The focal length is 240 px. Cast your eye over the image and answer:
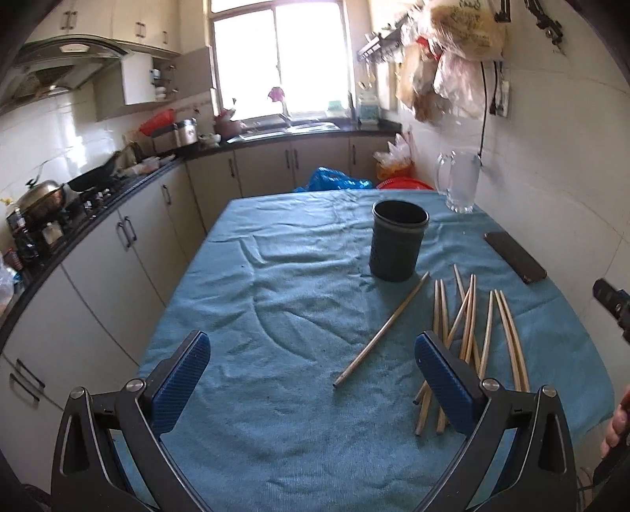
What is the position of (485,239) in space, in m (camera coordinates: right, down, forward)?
(0.372, -0.050, 0.427)

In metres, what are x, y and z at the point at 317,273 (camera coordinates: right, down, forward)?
(0.007, 0.017, 0.379)

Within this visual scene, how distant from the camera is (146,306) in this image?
96.4cm

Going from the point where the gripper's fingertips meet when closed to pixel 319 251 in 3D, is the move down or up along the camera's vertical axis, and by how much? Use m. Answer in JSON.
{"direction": "up", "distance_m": 0.055}

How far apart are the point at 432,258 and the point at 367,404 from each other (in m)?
0.281

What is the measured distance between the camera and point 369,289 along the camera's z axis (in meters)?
0.343

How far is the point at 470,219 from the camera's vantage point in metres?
0.501

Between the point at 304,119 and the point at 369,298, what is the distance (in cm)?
183.9

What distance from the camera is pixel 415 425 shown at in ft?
0.591

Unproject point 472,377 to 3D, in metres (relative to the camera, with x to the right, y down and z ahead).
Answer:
(0.058, 0.042, 0.067)

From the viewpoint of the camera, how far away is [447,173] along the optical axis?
0.588m

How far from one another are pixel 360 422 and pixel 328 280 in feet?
0.703

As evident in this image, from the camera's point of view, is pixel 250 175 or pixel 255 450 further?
pixel 250 175

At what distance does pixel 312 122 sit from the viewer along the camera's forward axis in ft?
5.476

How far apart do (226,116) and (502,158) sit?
1.750 meters

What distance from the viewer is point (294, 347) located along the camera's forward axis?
27.2 cm

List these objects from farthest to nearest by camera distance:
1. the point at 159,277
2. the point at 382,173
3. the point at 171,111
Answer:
the point at 171,111
the point at 382,173
the point at 159,277

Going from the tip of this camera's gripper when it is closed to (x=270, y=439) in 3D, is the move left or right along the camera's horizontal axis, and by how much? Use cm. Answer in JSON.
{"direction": "left", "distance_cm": 4.0}

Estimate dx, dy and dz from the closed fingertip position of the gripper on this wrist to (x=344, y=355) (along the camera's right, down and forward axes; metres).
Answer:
(0.035, 0.070, 0.129)

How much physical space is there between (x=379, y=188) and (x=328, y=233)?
2.088 feet

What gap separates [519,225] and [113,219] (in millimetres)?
1463

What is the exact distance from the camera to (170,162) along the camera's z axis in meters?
1.195

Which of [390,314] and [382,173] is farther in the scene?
[382,173]

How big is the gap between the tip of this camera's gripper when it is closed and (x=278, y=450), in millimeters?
147

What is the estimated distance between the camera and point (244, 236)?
48.9 cm

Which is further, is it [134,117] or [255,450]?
[134,117]

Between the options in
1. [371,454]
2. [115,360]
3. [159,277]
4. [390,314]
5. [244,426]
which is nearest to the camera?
[371,454]
